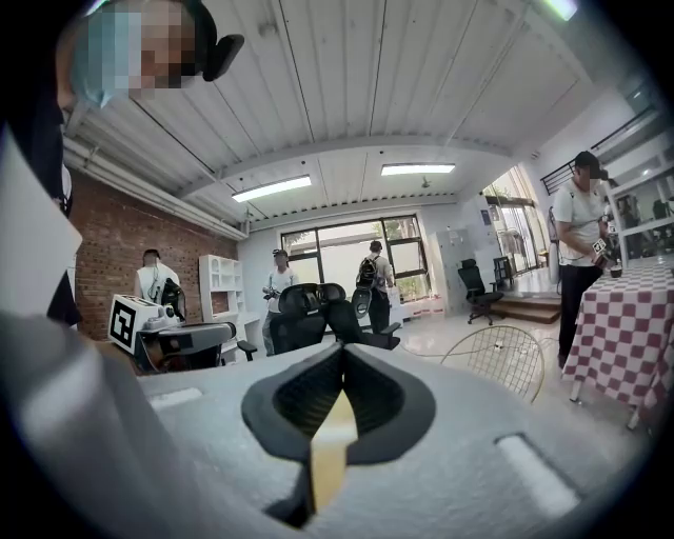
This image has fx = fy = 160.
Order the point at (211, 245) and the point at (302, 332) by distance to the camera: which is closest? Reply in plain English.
Between the point at (211, 245) and the point at (302, 332), the one more in the foreground is the point at (302, 332).
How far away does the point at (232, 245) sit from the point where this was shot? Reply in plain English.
The depth of the point at (232, 245) is 3.67 m.
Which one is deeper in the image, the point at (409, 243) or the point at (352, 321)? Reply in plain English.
Depth comparison of the point at (352, 321) and the point at (409, 243): the farther is the point at (409, 243).
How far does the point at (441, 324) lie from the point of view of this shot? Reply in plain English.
The depth of the point at (441, 324) is 2.68 m.
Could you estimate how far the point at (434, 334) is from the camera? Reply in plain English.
Measured from the camera, the point at (434, 334) is 2.39 m away.
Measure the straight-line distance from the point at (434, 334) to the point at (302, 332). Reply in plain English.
The segment joining the point at (434, 334) and the point at (302, 332) has a length of 2.44 m.
